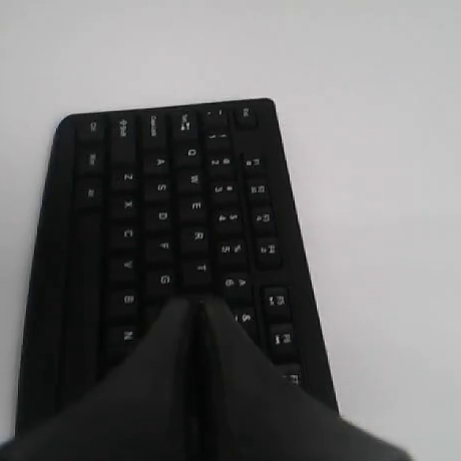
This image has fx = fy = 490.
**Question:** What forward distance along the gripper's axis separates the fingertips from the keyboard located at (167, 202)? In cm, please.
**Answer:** 16.1 centimetres

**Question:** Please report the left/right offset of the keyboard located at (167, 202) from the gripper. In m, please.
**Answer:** 0.012 metres left

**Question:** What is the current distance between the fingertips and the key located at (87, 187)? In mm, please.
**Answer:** 181 millimetres

